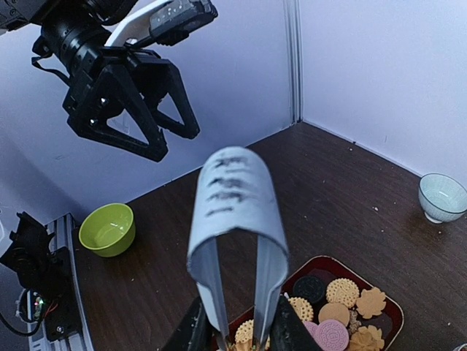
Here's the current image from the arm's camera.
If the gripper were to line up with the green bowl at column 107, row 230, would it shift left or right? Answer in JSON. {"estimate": "left"}
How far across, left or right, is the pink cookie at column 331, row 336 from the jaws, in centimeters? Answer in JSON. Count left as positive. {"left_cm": -10.6}
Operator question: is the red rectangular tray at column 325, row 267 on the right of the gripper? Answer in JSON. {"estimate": true}
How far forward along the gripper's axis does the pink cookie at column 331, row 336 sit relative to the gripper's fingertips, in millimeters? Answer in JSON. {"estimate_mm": 72}
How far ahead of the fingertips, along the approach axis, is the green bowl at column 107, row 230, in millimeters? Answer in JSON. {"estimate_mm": 287}
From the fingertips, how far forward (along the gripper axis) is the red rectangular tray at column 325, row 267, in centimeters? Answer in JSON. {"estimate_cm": 18.7}
